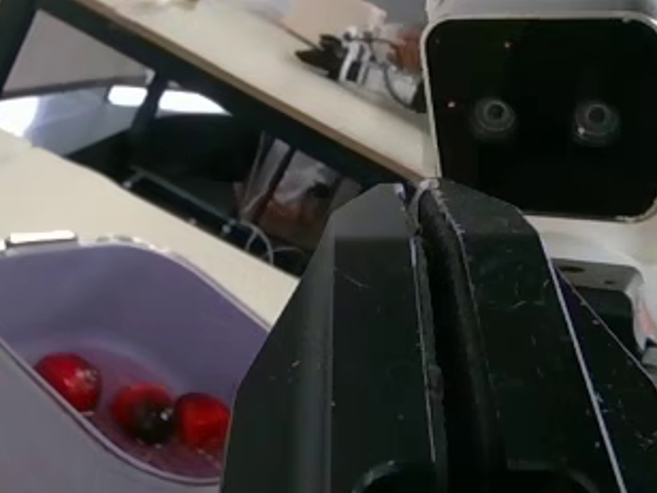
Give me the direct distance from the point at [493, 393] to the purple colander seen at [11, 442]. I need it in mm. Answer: 278 mm
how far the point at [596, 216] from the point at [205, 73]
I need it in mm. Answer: 1146 mm
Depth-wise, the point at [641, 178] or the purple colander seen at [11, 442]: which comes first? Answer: the point at [641, 178]
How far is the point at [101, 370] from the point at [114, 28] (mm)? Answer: 960 mm
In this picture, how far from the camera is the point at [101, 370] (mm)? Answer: 408 mm
